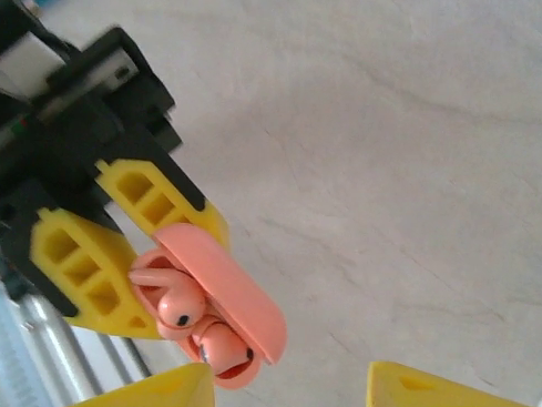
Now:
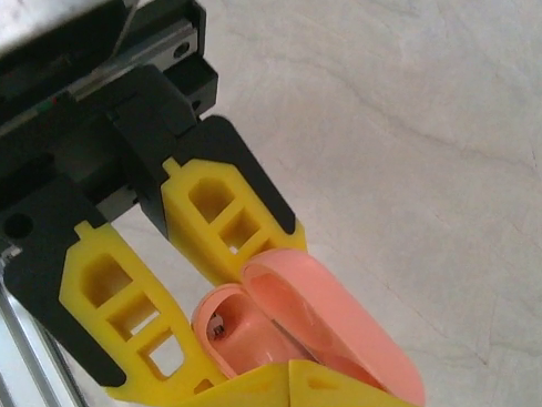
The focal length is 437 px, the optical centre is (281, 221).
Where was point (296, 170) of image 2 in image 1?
[315, 151]
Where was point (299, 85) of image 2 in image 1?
[315, 72]
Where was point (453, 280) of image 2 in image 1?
[469, 241]
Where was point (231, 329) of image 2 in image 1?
moved
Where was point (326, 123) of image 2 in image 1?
[341, 105]
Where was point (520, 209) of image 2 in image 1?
[537, 168]
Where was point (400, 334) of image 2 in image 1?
[417, 294]
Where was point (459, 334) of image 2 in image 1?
[475, 292]
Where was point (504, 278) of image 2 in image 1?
[521, 237]
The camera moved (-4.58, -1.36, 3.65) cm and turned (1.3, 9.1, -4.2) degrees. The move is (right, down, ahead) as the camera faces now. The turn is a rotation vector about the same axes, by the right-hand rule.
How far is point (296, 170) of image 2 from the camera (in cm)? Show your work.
In image 1: (315, 151)
Lens distortion: small
With the camera's turn undone = (315, 151) rotated by (-1.3, -9.1, 4.2) degrees = (250, 161)
Disparity in x = 250 - 296 = -46 px
Pixels from centre = 250 - 281 = -31 px
Depth = (focal length * move right - pixels from centre * move ahead) / disparity = (437 * (-4.58) - (-31) * 3.65) / (-46) = (-2001.46 - (-113.15)) / (-46) = -1888.31 / (-46) = 41.1 cm
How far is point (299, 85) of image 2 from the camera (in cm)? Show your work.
In image 1: (315, 72)
Lens distortion: small
With the camera's turn undone = (315, 72) rotated by (-1.3, -9.1, 4.2) degrees = (256, 84)
Disparity in x = 256 - 299 = -43 px
Pixels from centre = 256 - 281 = -25 px
Depth = (focal length * move right - pixels from centre * move ahead) / disparity = (437 * (-4.58) - (-25) * 3.65) / (-43) = (-2001.46 - (-91.25)) / (-43) = -1910.21 / (-43) = 44.4 cm
